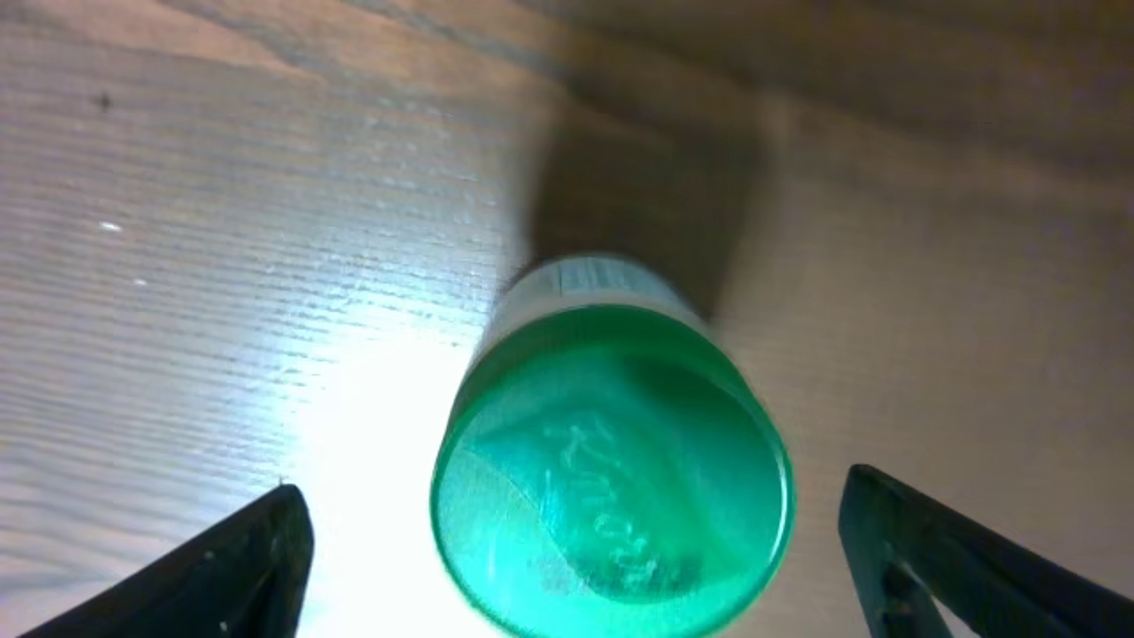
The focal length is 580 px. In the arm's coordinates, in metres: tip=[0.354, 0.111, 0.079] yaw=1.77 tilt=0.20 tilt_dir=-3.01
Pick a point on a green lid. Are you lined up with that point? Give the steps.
Green lid: pixel (612, 504)
Where the gripper would land: (560, 520)
Offset right in the picture ≈ 0.008 m
Offset up in the picture ≈ 0.004 m
Picture right, in the arm's axes = (cos(yaw), sin(yaw)) = (cos(1.77), sin(1.77)) = (-0.198, 0.980)
Picture up, in the arm's axes = (-sin(yaw), cos(yaw)) = (-0.980, -0.198)
Move = offset right × picture right + offset up × picture up = 0.008 × (-0.198, 0.980) + 0.004 × (-0.980, -0.198) = (-0.006, 0.007) m
Target = tip + move = (0.354, 0.111) + (-0.006, 0.007) = (0.348, 0.118) m
Distance to move = √((-0.006)² + 0.007²) = 0.009 m
Lined up (within 0.02 m)? 0.009 < 0.02, so yes
